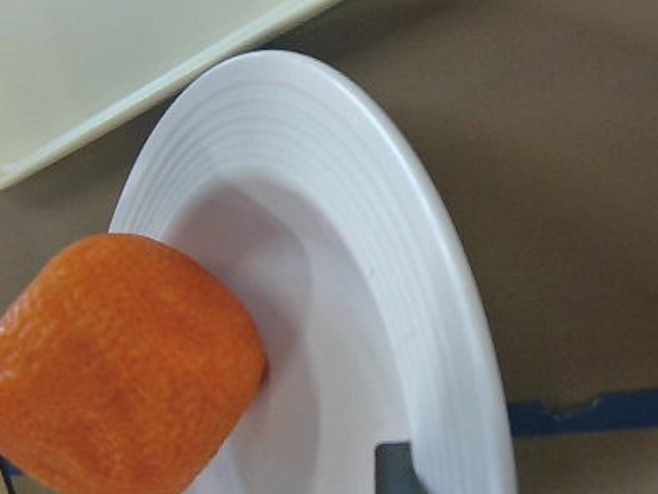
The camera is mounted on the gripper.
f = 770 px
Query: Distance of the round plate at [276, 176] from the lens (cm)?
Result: about 18.4 cm
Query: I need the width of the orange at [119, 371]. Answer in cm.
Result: about 6.8 cm
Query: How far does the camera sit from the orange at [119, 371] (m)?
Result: about 0.199 m
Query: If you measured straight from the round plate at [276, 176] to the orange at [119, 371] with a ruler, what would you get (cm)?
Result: about 6.7 cm
